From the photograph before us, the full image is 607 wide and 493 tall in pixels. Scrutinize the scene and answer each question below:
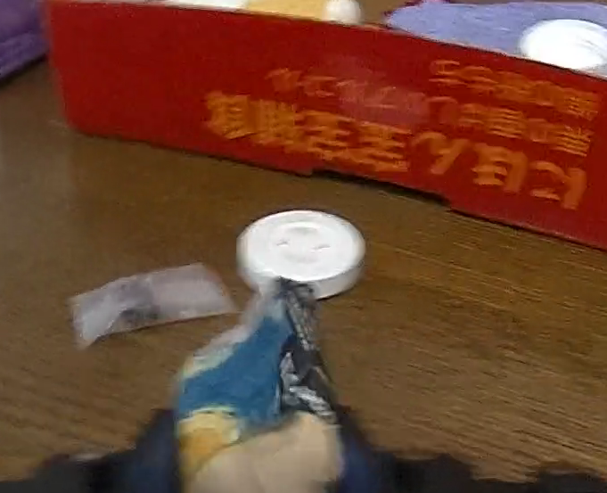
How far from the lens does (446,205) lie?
26.8cm

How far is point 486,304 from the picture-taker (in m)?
0.219

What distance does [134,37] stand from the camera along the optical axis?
0.875 feet

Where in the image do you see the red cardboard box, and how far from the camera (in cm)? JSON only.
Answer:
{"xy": [410, 134], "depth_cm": 24.8}

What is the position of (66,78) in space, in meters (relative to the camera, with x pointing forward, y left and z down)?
(0.296, 0.112, -0.081)

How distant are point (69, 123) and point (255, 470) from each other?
251 mm

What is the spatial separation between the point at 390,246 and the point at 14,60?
271mm

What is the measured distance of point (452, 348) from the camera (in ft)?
0.664

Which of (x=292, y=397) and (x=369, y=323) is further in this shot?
(x=369, y=323)

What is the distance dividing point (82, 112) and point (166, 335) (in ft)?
0.501

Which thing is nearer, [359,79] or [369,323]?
[369,323]

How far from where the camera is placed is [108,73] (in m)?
0.284

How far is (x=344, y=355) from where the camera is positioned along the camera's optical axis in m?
0.200

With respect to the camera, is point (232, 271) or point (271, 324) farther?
point (232, 271)

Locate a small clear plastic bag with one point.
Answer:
(151,308)

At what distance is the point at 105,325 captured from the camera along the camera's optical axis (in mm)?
202

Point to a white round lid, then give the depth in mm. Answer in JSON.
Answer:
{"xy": [300, 251], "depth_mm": 225}

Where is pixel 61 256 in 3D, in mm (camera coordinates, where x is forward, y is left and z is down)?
(235, 89, 3)

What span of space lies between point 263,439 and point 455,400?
87 millimetres

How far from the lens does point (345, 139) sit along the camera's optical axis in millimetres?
260
